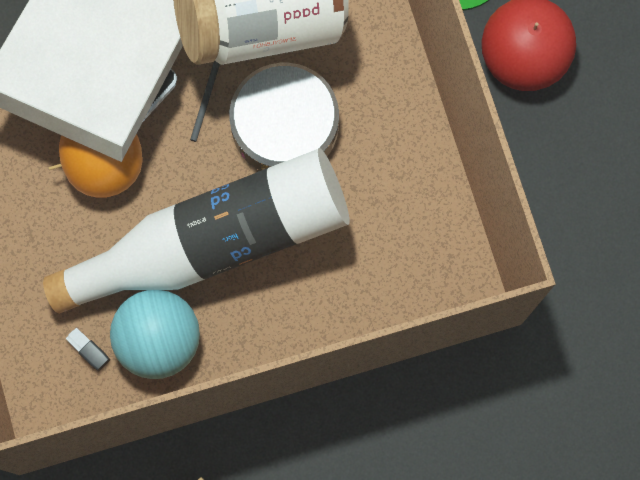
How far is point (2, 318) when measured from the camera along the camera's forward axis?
3.765ft

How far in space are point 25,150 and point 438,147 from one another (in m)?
0.327

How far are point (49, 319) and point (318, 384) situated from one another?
21.4 centimetres

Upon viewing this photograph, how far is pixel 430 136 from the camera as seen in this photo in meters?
1.179

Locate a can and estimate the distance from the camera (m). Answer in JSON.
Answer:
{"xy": [283, 114], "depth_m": 1.146}

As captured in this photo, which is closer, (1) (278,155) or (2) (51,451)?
(2) (51,451)

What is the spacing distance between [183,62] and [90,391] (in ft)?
0.893

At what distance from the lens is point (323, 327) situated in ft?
3.761

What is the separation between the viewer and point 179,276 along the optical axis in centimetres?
108.8

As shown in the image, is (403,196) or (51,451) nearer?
(51,451)

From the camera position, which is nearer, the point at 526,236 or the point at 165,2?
the point at 526,236

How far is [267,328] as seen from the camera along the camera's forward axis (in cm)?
114.6

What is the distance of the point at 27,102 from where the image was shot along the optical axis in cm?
107.1

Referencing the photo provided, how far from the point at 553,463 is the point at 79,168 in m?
0.421

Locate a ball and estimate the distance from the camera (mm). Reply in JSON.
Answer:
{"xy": [154, 334], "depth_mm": 1079}

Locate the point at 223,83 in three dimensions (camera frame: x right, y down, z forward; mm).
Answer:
(-77, -125, 1188)

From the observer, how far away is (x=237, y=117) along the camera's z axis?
1.146 m

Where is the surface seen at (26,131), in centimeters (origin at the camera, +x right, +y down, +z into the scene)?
(-23.3, -8.6, 118.0)

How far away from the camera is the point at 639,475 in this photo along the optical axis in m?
1.126
